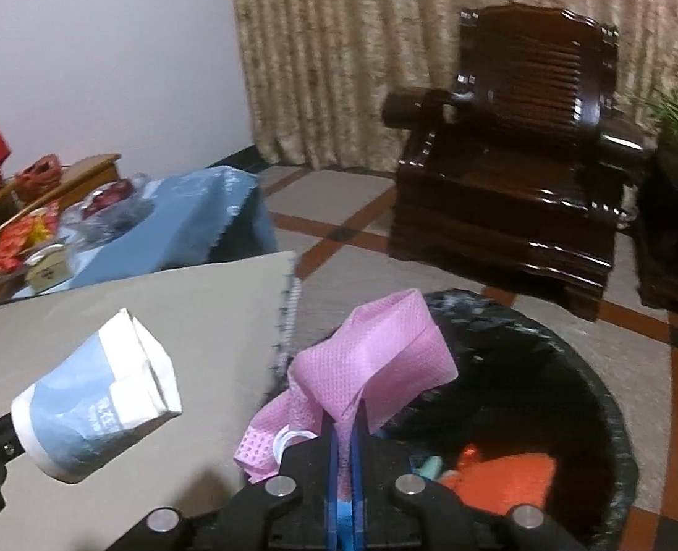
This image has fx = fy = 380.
- What's the distance to the spot at (75, 482) from the camera position? [inches]
- 4.7 inches.
- What is the distance between the spot at (663, 345) and the spot at (310, 49), measured point to point? [inches]
- 91.0 inches.
- Work out whether the spot at (286, 236) or the spot at (310, 143) is the more distant one.
- The spot at (310, 143).
